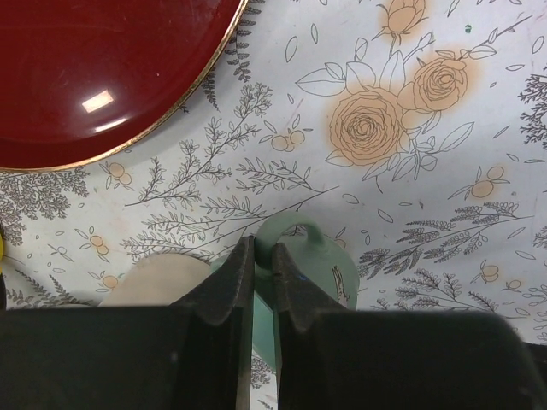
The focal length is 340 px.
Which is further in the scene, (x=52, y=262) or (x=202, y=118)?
(x=52, y=262)

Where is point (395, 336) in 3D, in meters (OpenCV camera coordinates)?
(0.012, 0.012, 0.032)

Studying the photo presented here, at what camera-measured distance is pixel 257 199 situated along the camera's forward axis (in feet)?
0.690

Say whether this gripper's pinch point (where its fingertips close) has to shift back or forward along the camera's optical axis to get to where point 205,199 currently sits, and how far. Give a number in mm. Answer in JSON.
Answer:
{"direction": "forward", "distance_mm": 65}

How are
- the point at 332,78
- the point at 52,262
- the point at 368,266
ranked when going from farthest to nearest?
the point at 52,262, the point at 368,266, the point at 332,78

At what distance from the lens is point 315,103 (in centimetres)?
18.1

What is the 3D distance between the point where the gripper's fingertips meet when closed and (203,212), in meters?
0.081

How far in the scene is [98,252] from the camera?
9.60 inches

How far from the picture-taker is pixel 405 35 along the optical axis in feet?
0.530

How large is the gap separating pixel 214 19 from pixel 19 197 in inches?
7.17

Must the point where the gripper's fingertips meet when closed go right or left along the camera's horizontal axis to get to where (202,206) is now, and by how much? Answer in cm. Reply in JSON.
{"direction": "left", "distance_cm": 4.0}

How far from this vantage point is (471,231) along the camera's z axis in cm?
20.4

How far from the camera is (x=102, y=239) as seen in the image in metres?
0.238

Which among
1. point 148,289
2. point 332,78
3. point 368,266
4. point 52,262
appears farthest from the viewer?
point 52,262

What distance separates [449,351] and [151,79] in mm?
186

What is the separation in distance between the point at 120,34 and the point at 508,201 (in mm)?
233

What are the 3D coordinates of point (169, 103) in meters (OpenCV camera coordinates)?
(-0.048, -0.052, 0.166)

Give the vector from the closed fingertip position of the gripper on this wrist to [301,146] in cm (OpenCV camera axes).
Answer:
(2.1, -5.3, 4.3)

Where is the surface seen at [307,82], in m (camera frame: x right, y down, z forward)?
(0.021, -0.066, 0.176)

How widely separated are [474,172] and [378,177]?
53 millimetres

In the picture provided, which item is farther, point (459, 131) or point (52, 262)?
point (52, 262)

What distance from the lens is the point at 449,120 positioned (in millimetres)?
177

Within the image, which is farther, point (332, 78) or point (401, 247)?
point (401, 247)

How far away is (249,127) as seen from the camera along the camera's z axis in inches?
7.50

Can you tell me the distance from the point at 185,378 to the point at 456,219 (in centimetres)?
20.3

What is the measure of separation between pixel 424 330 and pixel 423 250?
201mm

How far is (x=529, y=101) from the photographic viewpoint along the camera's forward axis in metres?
0.169
